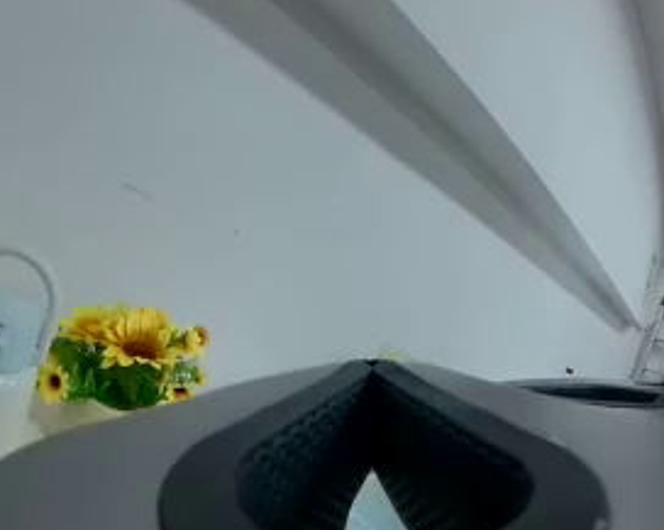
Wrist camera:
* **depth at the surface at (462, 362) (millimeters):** 1183
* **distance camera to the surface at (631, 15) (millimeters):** 1398
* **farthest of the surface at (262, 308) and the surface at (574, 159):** surface at (574, 159)
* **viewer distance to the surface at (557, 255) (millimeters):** 1523
